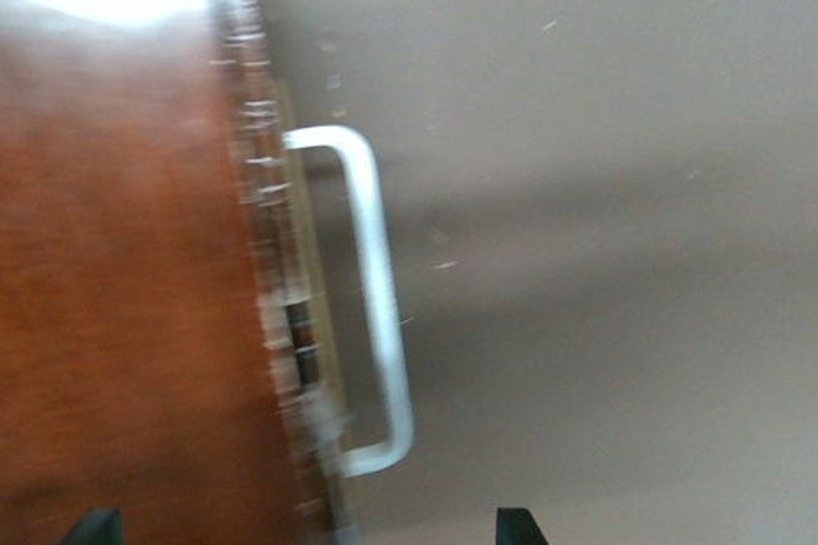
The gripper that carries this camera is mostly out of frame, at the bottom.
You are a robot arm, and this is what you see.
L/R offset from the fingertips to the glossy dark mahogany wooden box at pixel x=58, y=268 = 0.09 m to the left
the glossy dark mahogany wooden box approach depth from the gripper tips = 0.06 m
